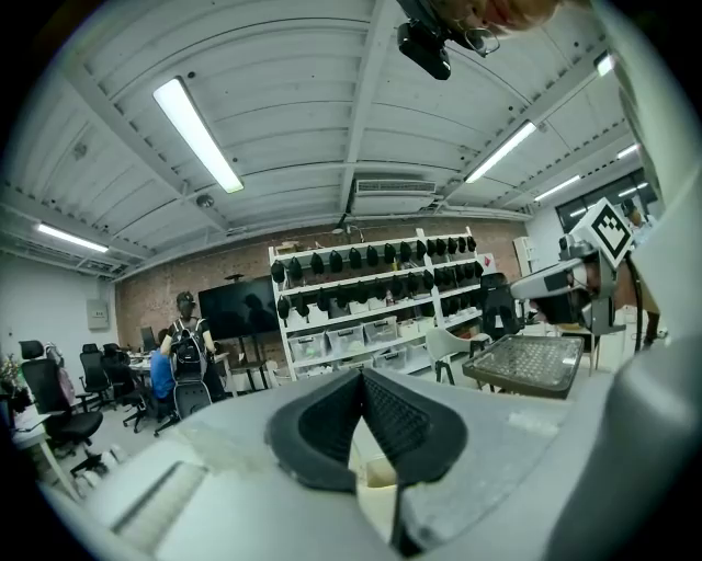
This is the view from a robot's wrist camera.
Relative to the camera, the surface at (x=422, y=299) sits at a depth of 203 cm.
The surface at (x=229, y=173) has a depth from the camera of 109 cm.
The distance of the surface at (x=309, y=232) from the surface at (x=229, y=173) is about 152 cm.
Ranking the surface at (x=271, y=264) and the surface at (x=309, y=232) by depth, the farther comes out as the surface at (x=309, y=232).
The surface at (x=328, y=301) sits 185 cm from the camera.
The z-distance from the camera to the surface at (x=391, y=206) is 242 cm.
